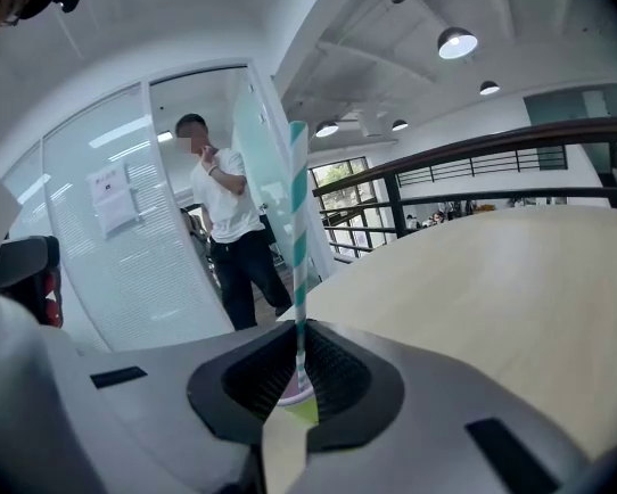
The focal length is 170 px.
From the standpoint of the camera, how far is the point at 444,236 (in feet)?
1.178

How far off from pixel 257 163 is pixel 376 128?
3.330 metres

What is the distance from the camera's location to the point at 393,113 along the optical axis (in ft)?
15.219

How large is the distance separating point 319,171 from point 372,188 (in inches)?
89.76

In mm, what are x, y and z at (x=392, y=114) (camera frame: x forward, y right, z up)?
(4676, 2999, 4597)

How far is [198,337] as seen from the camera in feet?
3.919

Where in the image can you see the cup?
(298,400)

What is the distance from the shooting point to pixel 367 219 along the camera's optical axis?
6.387m

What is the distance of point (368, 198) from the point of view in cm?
614.9

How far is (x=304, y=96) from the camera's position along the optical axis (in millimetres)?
2891

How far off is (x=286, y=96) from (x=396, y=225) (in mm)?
3503

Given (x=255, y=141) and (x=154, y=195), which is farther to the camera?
(x=255, y=141)

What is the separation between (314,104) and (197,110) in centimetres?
258.6

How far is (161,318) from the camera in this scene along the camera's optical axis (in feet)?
3.408

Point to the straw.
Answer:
(298, 235)

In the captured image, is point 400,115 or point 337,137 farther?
point 400,115

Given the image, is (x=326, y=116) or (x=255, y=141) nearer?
(x=255, y=141)

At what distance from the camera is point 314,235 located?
1.489 m

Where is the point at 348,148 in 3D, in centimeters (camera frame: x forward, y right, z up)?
(494.7, 133.0, 316.5)
